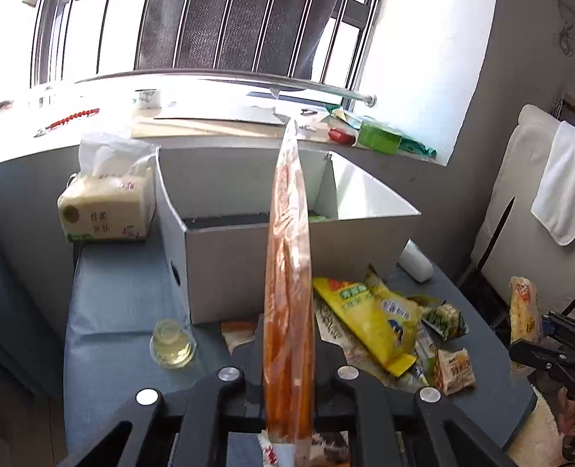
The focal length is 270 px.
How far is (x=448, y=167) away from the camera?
27.29 inches

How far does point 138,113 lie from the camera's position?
49.4cm

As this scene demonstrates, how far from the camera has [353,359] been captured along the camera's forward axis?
184 millimetres

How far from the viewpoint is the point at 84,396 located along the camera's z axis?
0.507 feet

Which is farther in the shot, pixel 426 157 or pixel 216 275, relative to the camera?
pixel 426 157

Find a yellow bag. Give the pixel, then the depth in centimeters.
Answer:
(375,321), 21.7 centimeters

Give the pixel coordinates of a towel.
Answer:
[572, 185]

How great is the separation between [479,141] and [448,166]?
0.552 feet

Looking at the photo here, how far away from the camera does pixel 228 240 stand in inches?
8.15

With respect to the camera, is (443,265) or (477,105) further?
(443,265)

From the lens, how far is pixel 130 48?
1.790 feet

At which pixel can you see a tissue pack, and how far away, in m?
(107, 207), 0.289 m

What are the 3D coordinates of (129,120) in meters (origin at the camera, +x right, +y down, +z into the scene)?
(-0.313, -0.231, 0.437)

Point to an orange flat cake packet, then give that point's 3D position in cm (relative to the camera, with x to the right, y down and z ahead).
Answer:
(288, 277), at (0.0, 1.3, 8.1)

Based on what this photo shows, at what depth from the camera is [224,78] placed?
0.719 meters

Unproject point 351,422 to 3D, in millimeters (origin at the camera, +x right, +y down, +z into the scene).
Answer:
(17, 50, 58)

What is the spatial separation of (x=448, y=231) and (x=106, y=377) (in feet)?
3.540

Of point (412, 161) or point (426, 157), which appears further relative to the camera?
point (426, 157)

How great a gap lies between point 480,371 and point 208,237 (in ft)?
1.235

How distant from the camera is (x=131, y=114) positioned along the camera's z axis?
48.4 cm

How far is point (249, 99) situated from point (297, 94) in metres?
0.224
